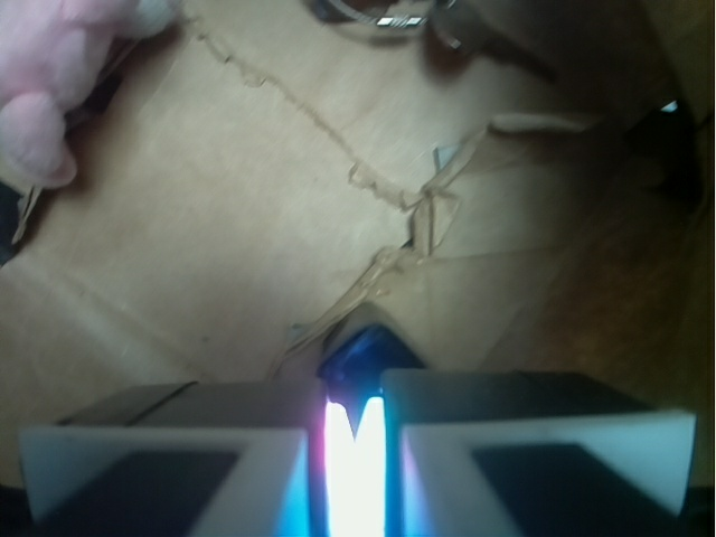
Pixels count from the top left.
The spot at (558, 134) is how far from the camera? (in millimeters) 121 mm
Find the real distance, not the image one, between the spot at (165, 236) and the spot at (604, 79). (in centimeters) 15.7 cm
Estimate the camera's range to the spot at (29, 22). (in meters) 0.069 m
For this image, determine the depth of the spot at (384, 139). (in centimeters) 12.2 cm
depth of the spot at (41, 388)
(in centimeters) 11.9 cm
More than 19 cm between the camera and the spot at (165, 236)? nope
